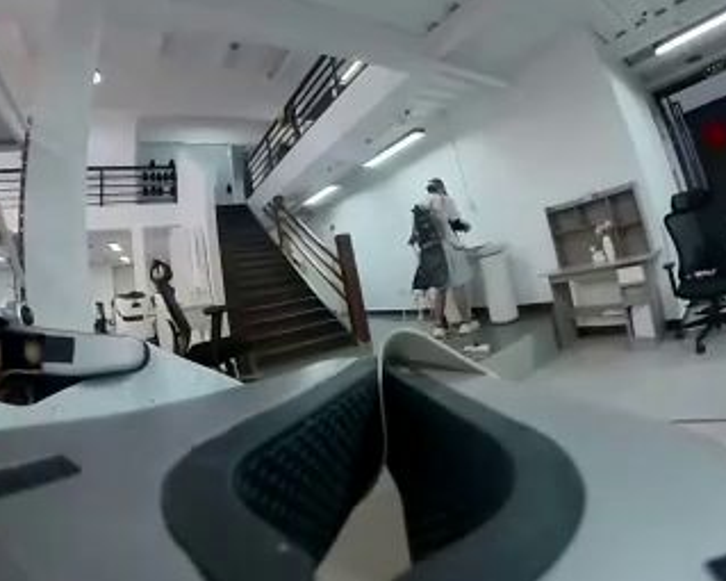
Input: need distance the spot at (388, 110) to the spot at (551, 174)
(in cm)
Output: Around 182 cm, point to point.
Input: Taking depth into account, what's the distance between the spot at (652, 283) and the spot at (429, 119), in cm?
Output: Somewhere around 325 cm.
Input: Camera-wise, the spot at (652, 283) or the spot at (429, 119), which is closer?
Output: The spot at (652, 283), I think.
Input: The spot at (658, 197) and the spot at (551, 174): which one is nearer to the camera?
Output: That would be the spot at (658, 197).
Input: How far is the spot at (388, 110) from where the picture was taken, in cm?
Output: Estimated at 323 cm.
Input: In this photo, does the spot at (485, 53) lie less than 140 cm from the point the shot was taken from? True or false?
Output: false
Input: Is the spot at (367, 12) in excess of 410 cm from the lens? True or false?
Output: false
